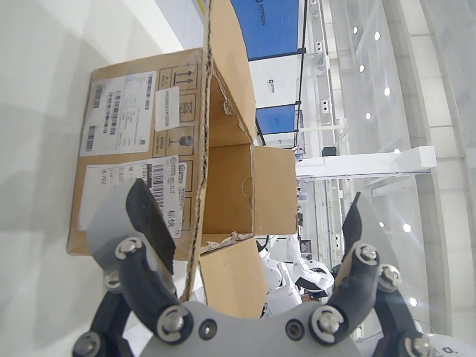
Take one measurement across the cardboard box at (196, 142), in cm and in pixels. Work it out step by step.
True size: about 42.0 cm
Edge pixels: (83, 126), (294, 157)
Size in the image = sqrt((294 - 83)^2 + (157 - 126)^2) = 213 px
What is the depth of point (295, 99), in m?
3.959
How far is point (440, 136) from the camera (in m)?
3.981
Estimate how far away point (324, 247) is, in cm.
654.7
